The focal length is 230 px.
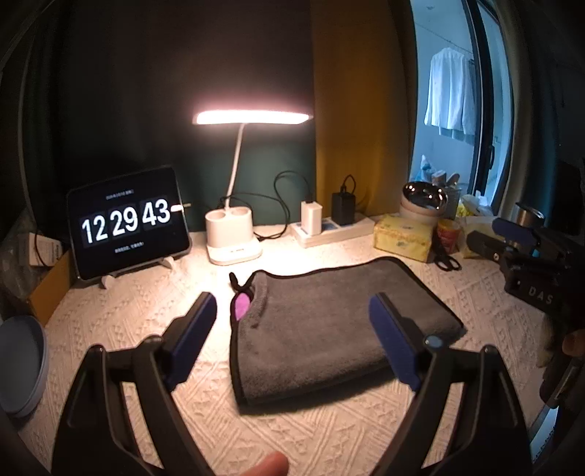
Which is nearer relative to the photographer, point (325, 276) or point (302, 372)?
point (302, 372)

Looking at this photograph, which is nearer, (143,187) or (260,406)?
(260,406)

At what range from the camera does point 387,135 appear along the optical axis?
1.433ft

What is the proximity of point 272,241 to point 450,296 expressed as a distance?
0.362 m

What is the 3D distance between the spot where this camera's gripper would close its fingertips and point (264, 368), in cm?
11.8

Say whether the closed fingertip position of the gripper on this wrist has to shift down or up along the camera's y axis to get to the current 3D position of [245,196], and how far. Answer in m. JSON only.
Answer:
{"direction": "up", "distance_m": 0.118}

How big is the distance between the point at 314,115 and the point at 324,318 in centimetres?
39.1

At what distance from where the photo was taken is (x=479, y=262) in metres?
0.362

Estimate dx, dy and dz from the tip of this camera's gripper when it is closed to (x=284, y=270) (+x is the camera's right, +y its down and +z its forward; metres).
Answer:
(-0.011, 0.023, 0.252)

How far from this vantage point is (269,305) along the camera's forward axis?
0.290 metres

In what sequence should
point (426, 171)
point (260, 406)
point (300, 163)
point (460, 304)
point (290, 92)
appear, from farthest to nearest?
1. point (426, 171)
2. point (300, 163)
3. point (290, 92)
4. point (460, 304)
5. point (260, 406)

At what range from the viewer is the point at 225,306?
29.6 centimetres

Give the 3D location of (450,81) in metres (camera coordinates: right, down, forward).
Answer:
(1.301, -1.265, 1.132)

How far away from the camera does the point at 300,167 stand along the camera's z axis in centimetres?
46.3

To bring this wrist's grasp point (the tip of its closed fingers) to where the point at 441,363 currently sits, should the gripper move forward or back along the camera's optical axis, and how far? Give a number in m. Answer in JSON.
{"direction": "back", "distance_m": 0.075}

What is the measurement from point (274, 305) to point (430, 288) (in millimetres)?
259

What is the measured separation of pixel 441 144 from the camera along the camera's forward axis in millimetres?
1846

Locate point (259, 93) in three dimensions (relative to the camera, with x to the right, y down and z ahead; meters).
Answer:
(-0.059, -0.274, 0.365)

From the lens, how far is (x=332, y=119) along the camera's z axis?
0.431 metres

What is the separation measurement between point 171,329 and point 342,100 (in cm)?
49.6

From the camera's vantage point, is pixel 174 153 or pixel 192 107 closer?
pixel 192 107

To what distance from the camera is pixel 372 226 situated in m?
0.498

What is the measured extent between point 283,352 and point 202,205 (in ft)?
1.164

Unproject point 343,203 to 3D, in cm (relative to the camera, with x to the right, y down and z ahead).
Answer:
(11.2, -6.9, 45.8)

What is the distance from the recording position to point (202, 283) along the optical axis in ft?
1.102

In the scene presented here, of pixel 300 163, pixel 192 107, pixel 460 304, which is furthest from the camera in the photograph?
pixel 300 163

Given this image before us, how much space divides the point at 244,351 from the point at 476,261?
0.489 m
